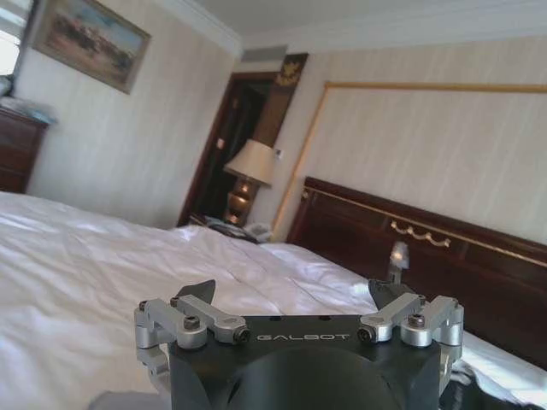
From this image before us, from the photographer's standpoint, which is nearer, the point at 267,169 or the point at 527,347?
the point at 527,347

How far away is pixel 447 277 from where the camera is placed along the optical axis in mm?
1834

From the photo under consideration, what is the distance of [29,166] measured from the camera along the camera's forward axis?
2.570 metres

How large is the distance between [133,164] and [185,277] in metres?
2.721

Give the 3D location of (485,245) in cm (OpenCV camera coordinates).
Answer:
(108.9, 18.7, 172.9)

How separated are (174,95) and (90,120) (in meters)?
0.897

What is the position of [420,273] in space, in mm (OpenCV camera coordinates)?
(840, 371, 1934)

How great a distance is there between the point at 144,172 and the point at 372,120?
2452 millimetres

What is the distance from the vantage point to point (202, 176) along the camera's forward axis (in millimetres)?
3967

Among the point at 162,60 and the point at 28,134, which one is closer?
the point at 28,134

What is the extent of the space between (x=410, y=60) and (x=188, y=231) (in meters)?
1.910

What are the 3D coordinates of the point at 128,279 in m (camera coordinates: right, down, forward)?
(-0.425, 0.204, 0.972)

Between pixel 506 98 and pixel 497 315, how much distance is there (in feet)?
3.893

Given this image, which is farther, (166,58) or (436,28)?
(166,58)

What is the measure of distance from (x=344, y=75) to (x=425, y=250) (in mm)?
1572

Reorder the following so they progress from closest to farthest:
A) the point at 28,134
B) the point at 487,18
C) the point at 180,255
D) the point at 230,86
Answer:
the point at 180,255
the point at 487,18
the point at 28,134
the point at 230,86

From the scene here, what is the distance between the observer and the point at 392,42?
2475 millimetres

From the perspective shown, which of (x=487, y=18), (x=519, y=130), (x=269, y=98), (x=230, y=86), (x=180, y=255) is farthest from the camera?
(x=230, y=86)

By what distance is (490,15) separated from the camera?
2035 millimetres

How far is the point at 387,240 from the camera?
2.111 metres

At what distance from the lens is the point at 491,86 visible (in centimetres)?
193.9

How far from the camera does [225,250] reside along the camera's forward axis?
161.9cm

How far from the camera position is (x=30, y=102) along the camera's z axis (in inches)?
101.14
